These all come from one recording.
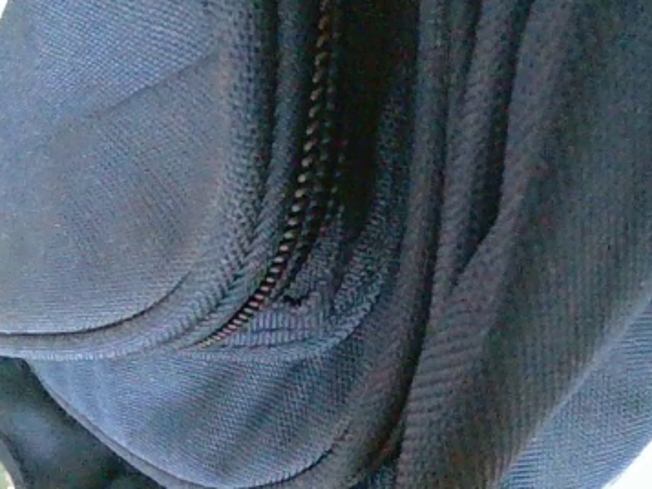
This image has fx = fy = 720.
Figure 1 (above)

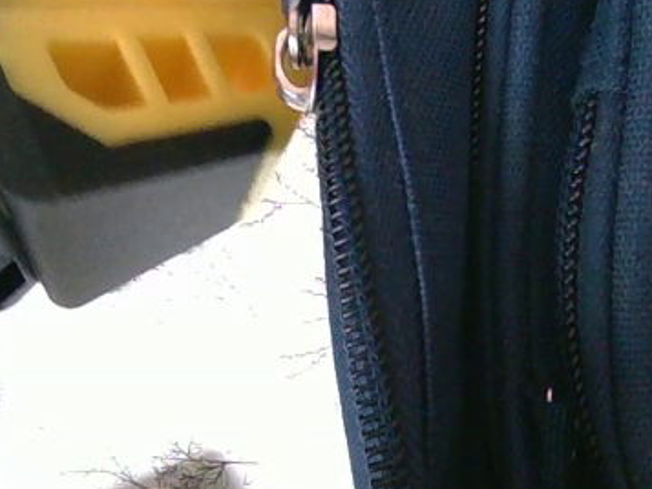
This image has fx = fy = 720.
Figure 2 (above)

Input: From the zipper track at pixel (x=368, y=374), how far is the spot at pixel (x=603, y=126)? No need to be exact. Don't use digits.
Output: five centimetres
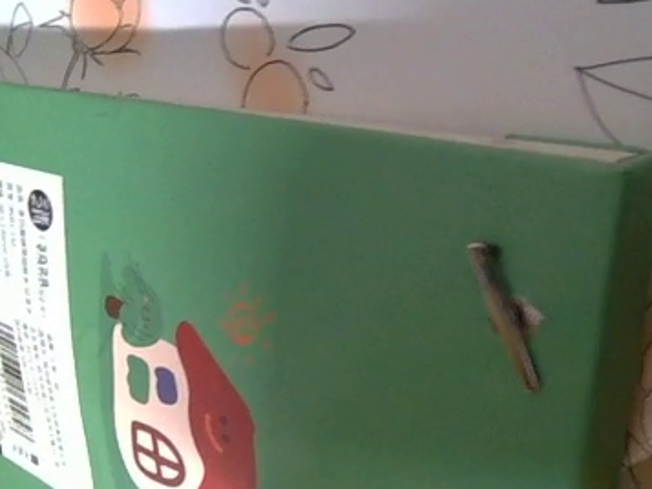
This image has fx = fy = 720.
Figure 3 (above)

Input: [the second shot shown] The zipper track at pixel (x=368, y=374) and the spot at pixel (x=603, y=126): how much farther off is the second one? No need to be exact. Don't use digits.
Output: two centimetres
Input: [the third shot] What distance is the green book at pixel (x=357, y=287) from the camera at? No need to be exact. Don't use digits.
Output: eight centimetres
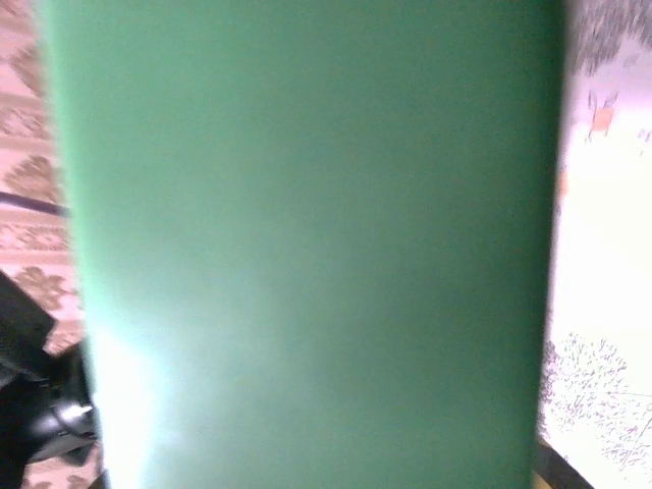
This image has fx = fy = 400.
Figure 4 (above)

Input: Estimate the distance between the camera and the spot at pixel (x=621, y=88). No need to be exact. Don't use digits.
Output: twenty centimetres
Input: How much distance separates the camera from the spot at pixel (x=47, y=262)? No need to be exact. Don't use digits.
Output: fifty-one centimetres
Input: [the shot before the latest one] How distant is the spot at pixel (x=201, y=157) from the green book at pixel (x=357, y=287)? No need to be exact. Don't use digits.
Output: three centimetres
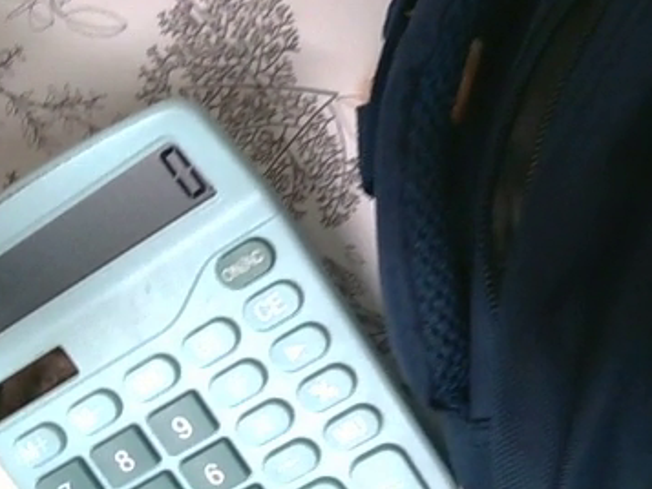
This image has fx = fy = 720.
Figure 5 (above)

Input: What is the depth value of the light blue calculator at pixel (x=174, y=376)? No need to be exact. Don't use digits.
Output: twenty-one centimetres
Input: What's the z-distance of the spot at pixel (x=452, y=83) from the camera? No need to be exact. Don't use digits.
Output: sixteen centimetres
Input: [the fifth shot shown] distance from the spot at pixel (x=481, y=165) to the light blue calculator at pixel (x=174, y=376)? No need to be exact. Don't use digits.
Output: eleven centimetres
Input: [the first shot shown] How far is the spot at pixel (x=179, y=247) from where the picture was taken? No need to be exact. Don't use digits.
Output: eleven centimetres
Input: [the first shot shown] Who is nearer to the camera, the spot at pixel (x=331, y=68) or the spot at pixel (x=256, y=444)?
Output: the spot at pixel (x=331, y=68)
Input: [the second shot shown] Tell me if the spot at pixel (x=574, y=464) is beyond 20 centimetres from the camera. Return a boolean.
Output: false
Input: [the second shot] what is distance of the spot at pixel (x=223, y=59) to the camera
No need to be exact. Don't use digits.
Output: eleven centimetres
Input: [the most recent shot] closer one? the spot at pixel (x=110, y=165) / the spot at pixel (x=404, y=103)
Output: the spot at pixel (x=404, y=103)
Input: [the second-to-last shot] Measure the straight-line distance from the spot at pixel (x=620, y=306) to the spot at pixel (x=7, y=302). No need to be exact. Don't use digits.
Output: thirty-one centimetres
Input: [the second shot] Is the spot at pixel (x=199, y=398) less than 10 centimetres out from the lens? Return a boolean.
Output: false
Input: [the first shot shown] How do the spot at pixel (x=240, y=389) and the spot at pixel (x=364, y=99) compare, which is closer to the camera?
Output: the spot at pixel (x=364, y=99)
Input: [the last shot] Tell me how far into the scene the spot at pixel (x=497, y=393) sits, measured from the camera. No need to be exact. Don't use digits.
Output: fifteen centimetres
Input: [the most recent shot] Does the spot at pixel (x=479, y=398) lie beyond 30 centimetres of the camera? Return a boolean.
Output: false
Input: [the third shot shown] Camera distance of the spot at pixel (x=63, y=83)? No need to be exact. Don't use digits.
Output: fourteen centimetres
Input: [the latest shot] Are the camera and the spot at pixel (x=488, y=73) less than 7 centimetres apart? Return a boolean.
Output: false
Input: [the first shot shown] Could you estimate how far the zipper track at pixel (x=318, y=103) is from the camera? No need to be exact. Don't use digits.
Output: nine centimetres
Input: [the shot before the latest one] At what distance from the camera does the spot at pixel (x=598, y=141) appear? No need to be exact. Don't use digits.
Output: twenty-one centimetres
